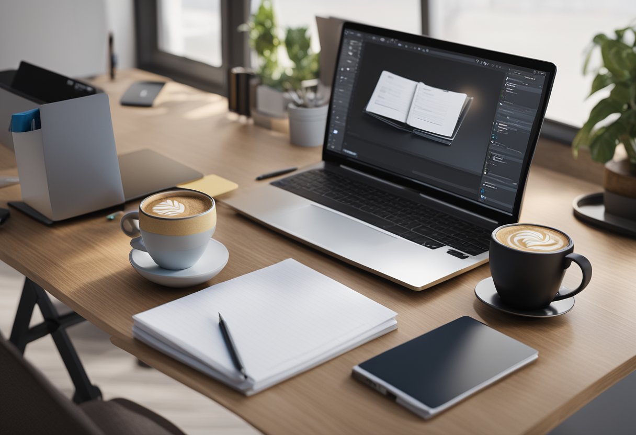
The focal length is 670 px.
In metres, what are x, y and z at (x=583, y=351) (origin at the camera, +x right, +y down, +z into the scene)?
(0.35, 0.18, 0.88)

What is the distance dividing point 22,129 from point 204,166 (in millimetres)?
450

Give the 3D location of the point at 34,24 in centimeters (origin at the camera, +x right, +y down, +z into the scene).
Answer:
(-80, -55, 189)

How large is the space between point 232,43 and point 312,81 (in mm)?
669

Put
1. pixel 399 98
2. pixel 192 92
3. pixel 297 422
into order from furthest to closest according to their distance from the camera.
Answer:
pixel 192 92 > pixel 399 98 > pixel 297 422

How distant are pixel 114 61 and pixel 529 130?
1531 mm

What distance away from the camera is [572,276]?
105 centimetres

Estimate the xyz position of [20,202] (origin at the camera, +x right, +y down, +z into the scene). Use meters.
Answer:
(-0.56, -0.03, 1.25)

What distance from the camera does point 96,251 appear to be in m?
1.10

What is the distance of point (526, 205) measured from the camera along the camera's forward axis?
1359 mm

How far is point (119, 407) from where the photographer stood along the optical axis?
3.86 feet

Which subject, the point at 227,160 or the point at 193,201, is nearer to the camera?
the point at 193,201

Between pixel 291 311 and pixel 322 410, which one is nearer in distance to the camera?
pixel 322 410

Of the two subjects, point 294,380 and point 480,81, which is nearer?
point 294,380

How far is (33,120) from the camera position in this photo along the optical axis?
3.62ft

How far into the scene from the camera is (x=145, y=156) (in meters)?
1.50

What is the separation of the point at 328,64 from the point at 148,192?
0.69 metres

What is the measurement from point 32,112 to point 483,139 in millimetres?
760

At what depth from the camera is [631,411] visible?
1400mm

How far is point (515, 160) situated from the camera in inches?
43.8

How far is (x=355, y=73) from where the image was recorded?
136 centimetres

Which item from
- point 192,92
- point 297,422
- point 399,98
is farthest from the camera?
point 192,92

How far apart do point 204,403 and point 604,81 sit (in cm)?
135
